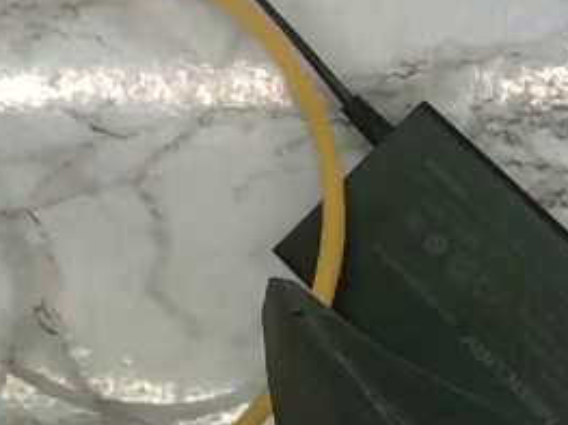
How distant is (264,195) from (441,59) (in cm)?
6.7

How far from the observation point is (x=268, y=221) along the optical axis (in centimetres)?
27.4

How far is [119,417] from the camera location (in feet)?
0.931

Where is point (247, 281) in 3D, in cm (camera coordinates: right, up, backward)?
(-1.2, -2.2, -27.5)

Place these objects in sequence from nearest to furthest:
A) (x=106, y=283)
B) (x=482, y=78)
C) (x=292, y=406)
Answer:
1. (x=292, y=406)
2. (x=482, y=78)
3. (x=106, y=283)

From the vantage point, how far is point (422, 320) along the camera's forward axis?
23.1cm

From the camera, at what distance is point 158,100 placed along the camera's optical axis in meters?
0.278

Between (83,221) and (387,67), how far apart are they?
0.364ft

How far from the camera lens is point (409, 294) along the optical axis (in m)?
0.232

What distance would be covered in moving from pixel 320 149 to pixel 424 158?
0.031 meters

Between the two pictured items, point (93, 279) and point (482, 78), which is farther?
point (93, 279)

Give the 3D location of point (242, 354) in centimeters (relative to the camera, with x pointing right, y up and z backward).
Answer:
(-1.4, -4.6, -27.6)

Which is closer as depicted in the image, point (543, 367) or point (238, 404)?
point (543, 367)

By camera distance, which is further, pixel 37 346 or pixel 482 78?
pixel 37 346

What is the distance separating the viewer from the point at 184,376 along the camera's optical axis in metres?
0.280

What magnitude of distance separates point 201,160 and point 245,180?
1.6 cm

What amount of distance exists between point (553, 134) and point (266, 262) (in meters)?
0.092

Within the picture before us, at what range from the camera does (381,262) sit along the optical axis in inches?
9.14

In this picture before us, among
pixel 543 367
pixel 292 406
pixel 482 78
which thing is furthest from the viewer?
pixel 482 78

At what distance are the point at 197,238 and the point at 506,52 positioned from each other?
10.9 centimetres

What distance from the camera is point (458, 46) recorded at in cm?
26.3

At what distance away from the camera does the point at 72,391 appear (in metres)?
0.286

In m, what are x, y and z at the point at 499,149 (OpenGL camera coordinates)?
(0.062, 0.019, -0.262)
